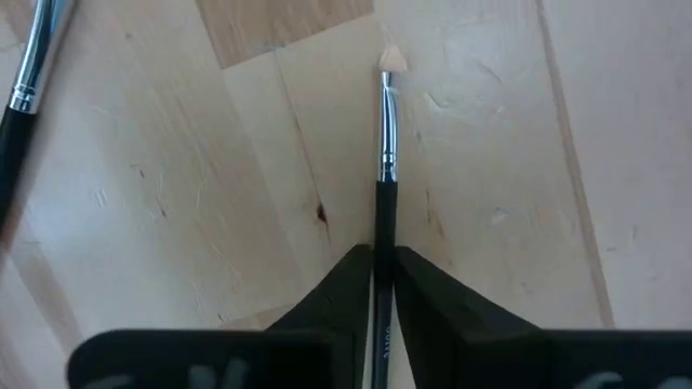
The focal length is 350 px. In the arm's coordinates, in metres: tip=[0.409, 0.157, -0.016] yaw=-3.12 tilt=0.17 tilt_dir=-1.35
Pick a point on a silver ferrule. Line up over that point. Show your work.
Silver ferrule: pixel (54, 27)
Going straight down, the gripper lands at: (381, 257)
Offset right in the picture ≈ -0.088 m
Offset up in the picture ≈ 0.066 m
Picture right, in the arm's axes = (cos(yaw), sin(yaw)) = (cos(-3.12), sin(-3.12)) = (-1.000, -0.022)
Picture up, in the arm's axes = (-sin(yaw), cos(yaw)) = (0.022, -1.000)
Move = offset right * picture right + offset up * picture up = -0.088 * (-1.000, -0.022) + 0.066 * (0.022, -1.000) = (0.089, -0.064) m
Goal = tip + move = (0.409, 0.157) + (0.089, -0.064) = (0.498, 0.093) m
Distance to move = sqrt(0.089^2 + (-0.064)^2) = 0.110 m
Lined up to begin with (within 0.02 m)? 0.110 >= 0.02, so no
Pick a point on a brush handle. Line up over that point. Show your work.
Brush handle: pixel (387, 188)
Going straight down, the gripper lands at: (381, 257)
Offset right in the picture ≈ 0.000 m
Offset up in the picture ≈ 0.023 m
Picture right, in the arm's axes = (cos(yaw), sin(yaw)) = (cos(-3.12), sin(-3.12)) = (-1.000, -0.022)
Picture up, in the arm's axes = (-sin(yaw), cos(yaw)) = (0.022, -1.000)
Move = offset right * picture right + offset up * picture up = 0.000 * (-1.000, -0.022) + 0.023 * (0.022, -1.000) = (0.001, -0.023) m
Goal = tip + move = (0.409, 0.157) + (0.001, -0.023) = (0.410, 0.134) m
Distance to move = sqrt(0.001^2 + (-0.023)^2) = 0.023 m
Lined up to begin with (within 0.02 m)? 0.023 >= 0.02, so no
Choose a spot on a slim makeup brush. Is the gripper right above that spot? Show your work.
Slim makeup brush: pixel (393, 63)
Going straight down, the gripper lands at: (381, 257)
Offset right in the picture ≈ 0.001 m
Offset up in the picture ≈ 0.057 m
Picture right, in the arm's axes = (cos(yaw), sin(yaw)) = (cos(-3.12), sin(-3.12)) = (-1.000, -0.022)
Picture up, in the arm's axes = (-sin(yaw), cos(yaw)) = (0.022, -1.000)
Move = offset right * picture right + offset up * picture up = 0.001 * (-1.000, -0.022) + 0.057 * (0.022, -1.000) = (0.000, -0.057) m
Goal = tip + move = (0.409, 0.157) + (0.000, -0.057) = (0.409, 0.100) m
Distance to move = sqrt(0.000^2 + (-0.057)^2) = 0.057 m
Lined up (within 0.02 m)? 0.057 >= 0.02, so no
